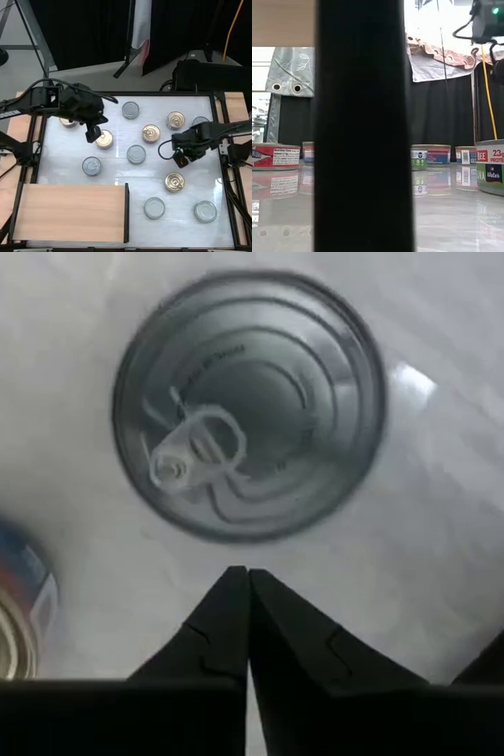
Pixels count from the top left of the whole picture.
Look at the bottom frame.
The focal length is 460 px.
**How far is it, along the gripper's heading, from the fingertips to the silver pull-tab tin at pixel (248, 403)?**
76 mm

